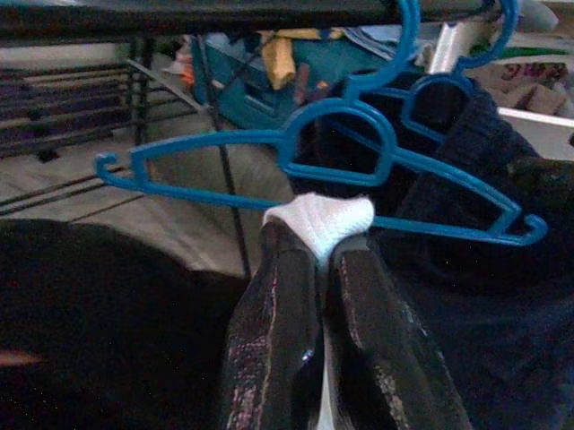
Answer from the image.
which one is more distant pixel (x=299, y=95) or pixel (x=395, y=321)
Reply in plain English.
Pixel (x=299, y=95) is deeper.
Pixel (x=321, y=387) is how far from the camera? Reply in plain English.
About 0.066 m from the camera.
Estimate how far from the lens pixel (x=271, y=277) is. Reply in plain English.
Roughly 0.069 m.
